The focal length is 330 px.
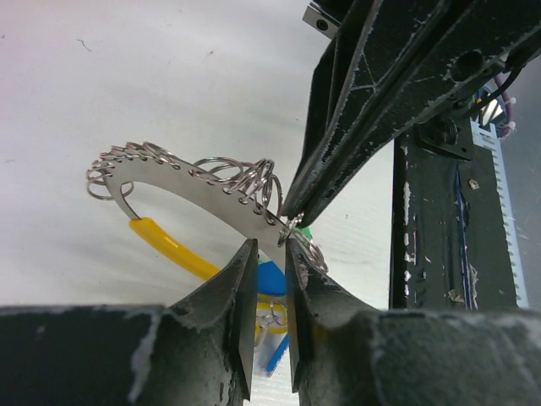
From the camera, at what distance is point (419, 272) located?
0.918 feet

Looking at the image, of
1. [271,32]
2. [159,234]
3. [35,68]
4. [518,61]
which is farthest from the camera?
[271,32]

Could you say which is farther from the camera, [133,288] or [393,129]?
[133,288]

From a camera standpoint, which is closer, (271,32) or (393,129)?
(393,129)

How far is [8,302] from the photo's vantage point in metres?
0.191

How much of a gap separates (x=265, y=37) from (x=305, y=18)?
8.82 inches

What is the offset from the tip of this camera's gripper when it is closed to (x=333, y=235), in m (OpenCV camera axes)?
(0.050, 0.008, 0.124)

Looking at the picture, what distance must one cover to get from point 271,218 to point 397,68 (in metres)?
0.075

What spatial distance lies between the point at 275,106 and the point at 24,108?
0.667ft

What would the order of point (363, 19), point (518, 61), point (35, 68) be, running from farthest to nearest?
1. point (518, 61)
2. point (35, 68)
3. point (363, 19)

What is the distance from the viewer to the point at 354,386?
0.036 metres

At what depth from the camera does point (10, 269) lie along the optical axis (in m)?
0.198

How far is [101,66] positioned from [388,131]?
0.270 metres

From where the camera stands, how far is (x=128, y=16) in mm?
314

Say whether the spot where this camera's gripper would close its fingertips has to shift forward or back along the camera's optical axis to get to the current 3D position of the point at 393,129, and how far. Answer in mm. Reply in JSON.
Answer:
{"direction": "back", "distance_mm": 39}

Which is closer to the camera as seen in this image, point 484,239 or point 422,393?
point 422,393

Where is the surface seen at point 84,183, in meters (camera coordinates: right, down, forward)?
(-0.137, -0.013, 0.233)

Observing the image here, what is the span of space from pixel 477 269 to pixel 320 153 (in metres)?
0.256

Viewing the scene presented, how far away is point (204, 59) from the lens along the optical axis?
318 mm

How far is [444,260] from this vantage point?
29.3 centimetres

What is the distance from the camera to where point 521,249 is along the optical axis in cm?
32.3

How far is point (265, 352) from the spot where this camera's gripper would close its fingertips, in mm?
107

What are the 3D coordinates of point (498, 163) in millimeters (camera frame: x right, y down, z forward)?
(253, -44, 371)

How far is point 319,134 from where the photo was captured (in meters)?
0.147

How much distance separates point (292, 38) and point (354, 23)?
266 mm

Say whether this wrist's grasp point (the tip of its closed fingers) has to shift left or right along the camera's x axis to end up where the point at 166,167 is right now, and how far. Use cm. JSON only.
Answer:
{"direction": "left", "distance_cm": 4.6}

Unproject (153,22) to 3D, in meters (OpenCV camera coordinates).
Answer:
(-0.120, -0.176, 0.320)
